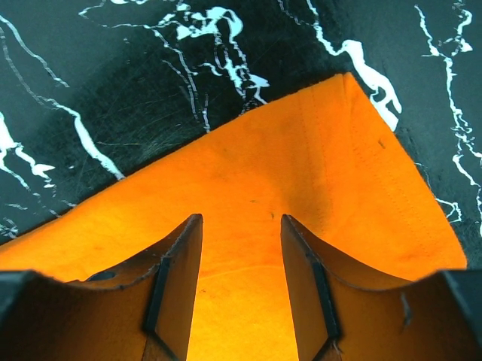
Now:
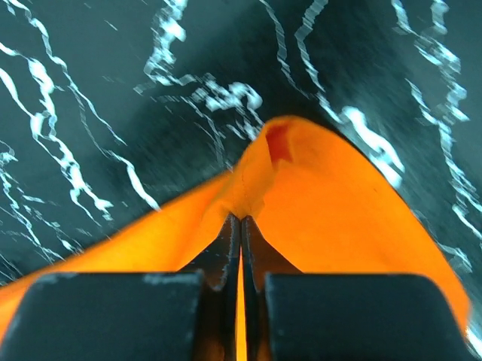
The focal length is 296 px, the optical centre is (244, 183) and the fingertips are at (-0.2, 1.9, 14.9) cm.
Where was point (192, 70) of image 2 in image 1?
out of view
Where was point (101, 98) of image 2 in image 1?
[29, 22]
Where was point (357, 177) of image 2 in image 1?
[362, 128]
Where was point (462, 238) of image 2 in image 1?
[459, 191]
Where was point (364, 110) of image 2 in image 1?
[364, 42]
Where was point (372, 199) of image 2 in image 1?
[377, 154]
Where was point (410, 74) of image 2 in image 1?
out of view
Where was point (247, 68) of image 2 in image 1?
out of view
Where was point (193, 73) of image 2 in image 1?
out of view
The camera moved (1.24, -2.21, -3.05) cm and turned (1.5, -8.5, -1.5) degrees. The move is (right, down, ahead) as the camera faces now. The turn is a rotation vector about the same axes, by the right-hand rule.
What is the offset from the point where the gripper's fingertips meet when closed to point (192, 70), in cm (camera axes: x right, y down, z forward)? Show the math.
In image 1: out of view, so can't triangulate
Depth ≈ 17.2 cm
Right of the camera = (x - centre x) × depth / focal length = (192 - 244) × 17.2 / 296 = -3.0 cm
Down from the camera = (y - centre y) × depth / focal length = (70 - 183) × 17.2 / 296 = -6.6 cm
From the fingertips = (right, down, depth) - fingertips = (-3.0, -6.6, 17.2) - (-0.2, 1.9, 14.9) = (-2.8, -8.5, 2.3) cm
Between the fingers? no
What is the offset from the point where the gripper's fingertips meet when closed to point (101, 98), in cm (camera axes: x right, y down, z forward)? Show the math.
In image 1: (29, 22)
Lens distortion: small
With the camera's turn undone = (29, 22) rotated by (-1.5, 8.5, 1.5) degrees = (96, 41)
Disparity in y = 41 - 98 = -57 px
Pixels from centre = 41 - 183 = -142 px
Depth = (focal length × move down - pixels from centre × move ahead) / disparity = (296 × (-2.21) - (-142) × (-3.05)) / (-57) = (-654.16 - 433.1) / (-57) = -1087.26 / (-57) = 19.1 cm
Right of the camera = (x - centre x) × depth / focal length = (101 - 244) × 19.1 / 296 = -9.2 cm
Down from the camera = (y - centre y) × depth / focal length = (98 - 183) × 19.1 / 296 = -5.5 cm
From the fingertips = (right, down, depth) - fingertips = (-9.2, -5.5, 19.1) - (-0.2, 1.9, 14.9) = (-9.0, -7.4, 4.2) cm
Between the fingers? no
